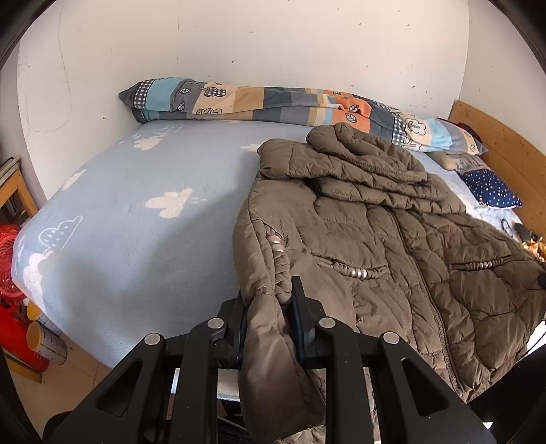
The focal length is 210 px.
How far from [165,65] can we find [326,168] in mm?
1172

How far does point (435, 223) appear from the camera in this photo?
12.54 inches

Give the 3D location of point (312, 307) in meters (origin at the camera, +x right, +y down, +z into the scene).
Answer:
(0.019, 0.036, 0.090)

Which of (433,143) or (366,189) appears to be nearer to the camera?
(366,189)

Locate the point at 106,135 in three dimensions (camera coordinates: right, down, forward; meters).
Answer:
(-0.641, -0.359, 0.566)

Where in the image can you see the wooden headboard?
(505, 150)

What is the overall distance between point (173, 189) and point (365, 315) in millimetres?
397

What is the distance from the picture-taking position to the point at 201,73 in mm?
976

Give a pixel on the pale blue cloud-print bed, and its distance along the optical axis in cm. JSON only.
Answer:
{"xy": [137, 222], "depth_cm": 31.3}

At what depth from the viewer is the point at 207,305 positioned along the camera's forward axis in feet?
0.757

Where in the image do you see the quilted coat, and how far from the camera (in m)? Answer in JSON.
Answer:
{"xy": [392, 239], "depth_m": 0.286}

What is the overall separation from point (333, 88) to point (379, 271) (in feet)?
3.976

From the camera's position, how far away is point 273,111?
0.738 metres

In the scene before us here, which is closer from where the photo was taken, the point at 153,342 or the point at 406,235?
the point at 153,342

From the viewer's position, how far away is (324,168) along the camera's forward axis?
1.135 feet

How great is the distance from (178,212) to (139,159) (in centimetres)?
30.6

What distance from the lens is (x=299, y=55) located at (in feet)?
2.938

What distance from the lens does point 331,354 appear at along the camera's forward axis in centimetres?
6.2

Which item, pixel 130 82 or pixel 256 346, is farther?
pixel 130 82

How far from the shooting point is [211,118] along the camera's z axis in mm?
748
